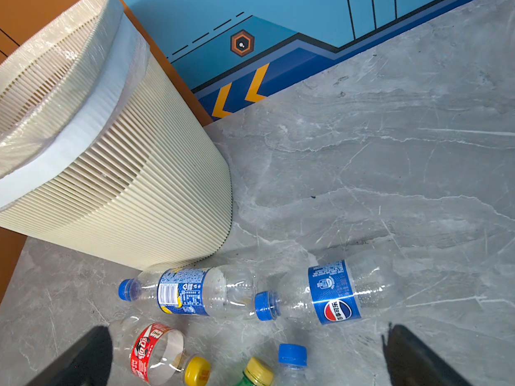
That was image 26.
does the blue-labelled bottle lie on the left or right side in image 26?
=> Right
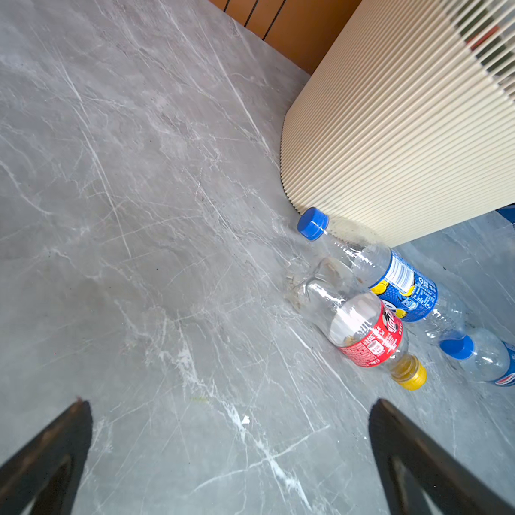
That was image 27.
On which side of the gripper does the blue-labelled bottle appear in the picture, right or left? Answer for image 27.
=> Right
